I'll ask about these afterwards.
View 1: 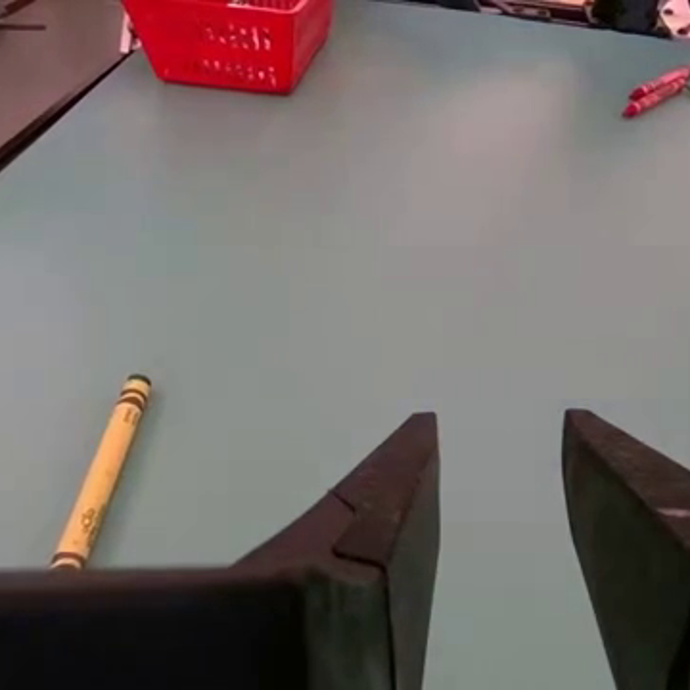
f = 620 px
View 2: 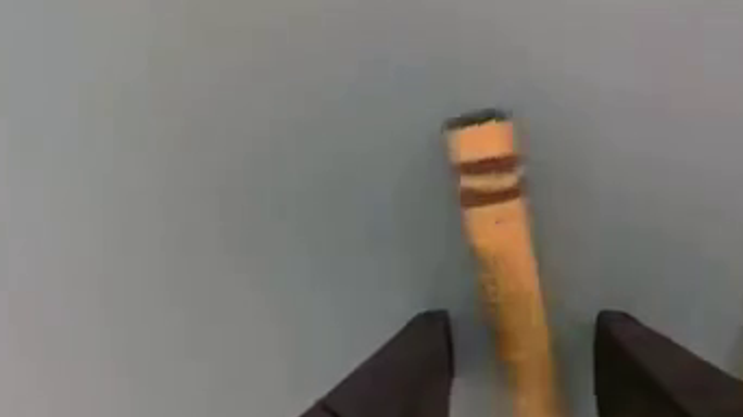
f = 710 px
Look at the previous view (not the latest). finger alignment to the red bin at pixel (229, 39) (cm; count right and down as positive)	-13.9, -9.6
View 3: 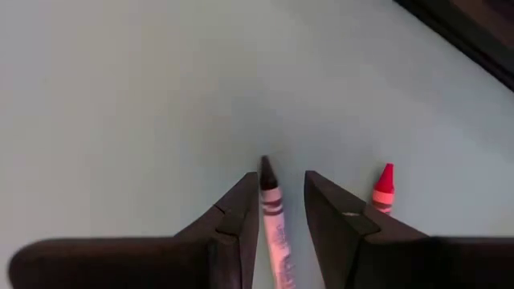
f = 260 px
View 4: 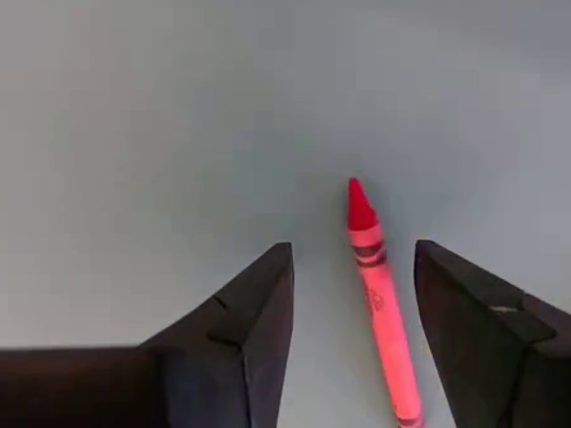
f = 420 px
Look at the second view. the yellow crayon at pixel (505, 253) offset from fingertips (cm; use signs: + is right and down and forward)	-0.4, -1.7, -0.4
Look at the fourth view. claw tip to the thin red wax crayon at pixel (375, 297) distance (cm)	1.4
